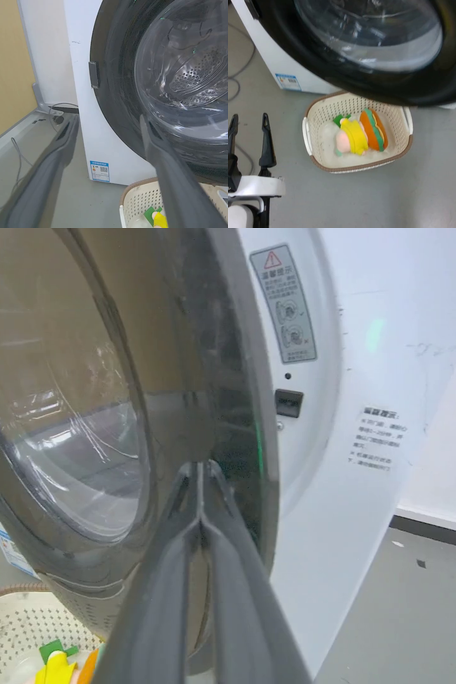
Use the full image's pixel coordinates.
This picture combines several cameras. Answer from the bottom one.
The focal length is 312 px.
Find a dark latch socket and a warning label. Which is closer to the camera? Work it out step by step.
Dark latch socket: at (289, 403), depth ≈ 25.7 cm
Warning label: at (283, 304), depth ≈ 22.4 cm
Depths: 22.4 < 25.7
Answer: warning label
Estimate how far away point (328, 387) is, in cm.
23.2
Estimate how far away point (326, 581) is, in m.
0.312
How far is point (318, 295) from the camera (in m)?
0.211
